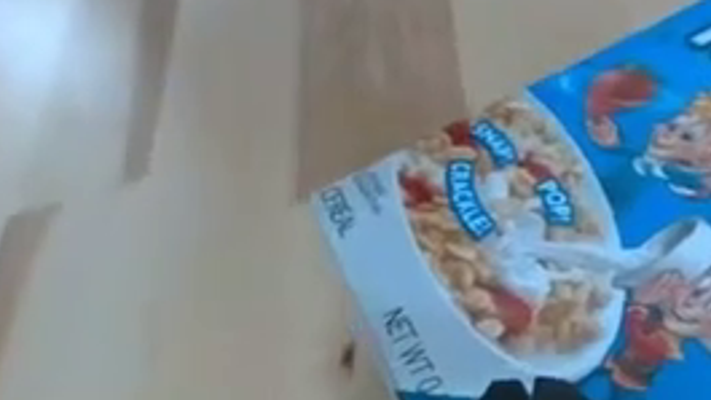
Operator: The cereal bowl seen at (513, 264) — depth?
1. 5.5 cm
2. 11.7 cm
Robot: 2.
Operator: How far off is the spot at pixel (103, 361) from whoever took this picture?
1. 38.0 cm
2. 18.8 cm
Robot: 2.
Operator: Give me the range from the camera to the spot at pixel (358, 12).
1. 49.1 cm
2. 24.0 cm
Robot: 2.
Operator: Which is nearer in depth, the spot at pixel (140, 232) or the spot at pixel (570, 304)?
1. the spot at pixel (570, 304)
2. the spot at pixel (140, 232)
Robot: 1.
